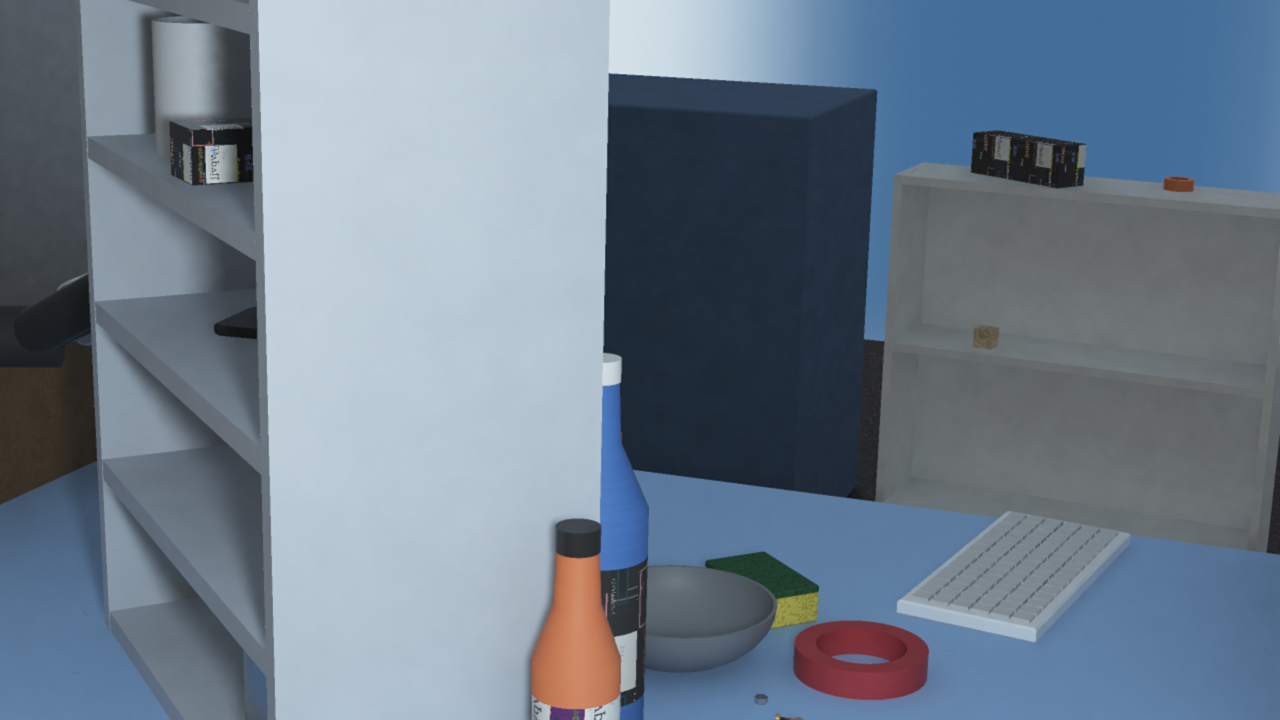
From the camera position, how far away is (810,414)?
161.04 inches

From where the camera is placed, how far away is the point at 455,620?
1.27 m

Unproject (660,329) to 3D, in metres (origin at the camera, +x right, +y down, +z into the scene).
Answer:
(0.043, -0.064, 4.040)

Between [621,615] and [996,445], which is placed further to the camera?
[996,445]

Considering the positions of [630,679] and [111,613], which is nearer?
[630,679]

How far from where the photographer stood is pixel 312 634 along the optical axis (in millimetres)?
1225

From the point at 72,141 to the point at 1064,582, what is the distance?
397.8 centimetres

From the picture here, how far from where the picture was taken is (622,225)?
401.6 centimetres

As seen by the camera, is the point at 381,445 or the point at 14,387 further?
the point at 14,387

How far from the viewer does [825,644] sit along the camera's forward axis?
64.24 inches

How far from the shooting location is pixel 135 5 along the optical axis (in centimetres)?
154.8

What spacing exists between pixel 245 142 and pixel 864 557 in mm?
812

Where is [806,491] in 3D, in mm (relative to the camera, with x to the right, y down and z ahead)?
(358, 283, 4130)

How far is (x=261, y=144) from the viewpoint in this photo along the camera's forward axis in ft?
3.73

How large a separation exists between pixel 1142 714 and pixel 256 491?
28.95 inches

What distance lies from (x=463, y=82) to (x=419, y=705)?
0.41 m

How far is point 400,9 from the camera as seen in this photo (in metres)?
1.16
